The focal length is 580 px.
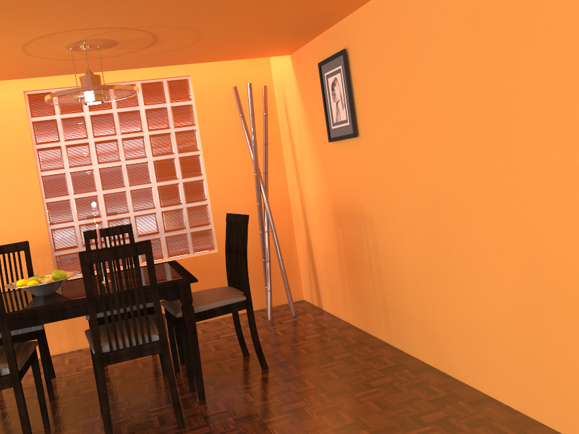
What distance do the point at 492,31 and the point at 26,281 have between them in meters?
2.22

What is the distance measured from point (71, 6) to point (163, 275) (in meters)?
1.27

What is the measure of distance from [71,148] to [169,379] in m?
1.99

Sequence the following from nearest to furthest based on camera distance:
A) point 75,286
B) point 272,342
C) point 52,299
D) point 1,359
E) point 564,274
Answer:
point 564,274, point 1,359, point 52,299, point 75,286, point 272,342

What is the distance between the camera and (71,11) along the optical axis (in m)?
2.17

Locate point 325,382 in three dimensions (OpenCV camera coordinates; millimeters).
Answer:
(164, 764, 2700)

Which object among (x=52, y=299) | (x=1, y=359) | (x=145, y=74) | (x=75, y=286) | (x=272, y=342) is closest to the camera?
(x=1, y=359)

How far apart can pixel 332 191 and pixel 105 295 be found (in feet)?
5.02

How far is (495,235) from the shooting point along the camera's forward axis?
2.13 m

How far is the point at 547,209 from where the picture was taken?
1.87 meters

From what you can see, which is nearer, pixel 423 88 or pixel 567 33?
pixel 567 33

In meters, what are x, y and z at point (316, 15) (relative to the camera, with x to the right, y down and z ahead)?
(0.13, -0.98, 2.81)

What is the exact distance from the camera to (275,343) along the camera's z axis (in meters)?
3.37

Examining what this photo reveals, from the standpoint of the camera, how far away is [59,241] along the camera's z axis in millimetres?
3772

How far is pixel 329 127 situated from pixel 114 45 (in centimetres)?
125

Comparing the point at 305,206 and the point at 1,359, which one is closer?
the point at 1,359

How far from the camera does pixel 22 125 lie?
365 centimetres

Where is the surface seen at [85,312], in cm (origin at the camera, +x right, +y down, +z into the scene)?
(-88, 41, 250)

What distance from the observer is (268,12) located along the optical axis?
8.57 ft

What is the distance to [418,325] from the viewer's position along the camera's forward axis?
2.78 m

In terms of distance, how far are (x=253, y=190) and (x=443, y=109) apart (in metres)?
2.07

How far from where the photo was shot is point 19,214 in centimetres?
367

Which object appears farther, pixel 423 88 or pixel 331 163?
pixel 331 163
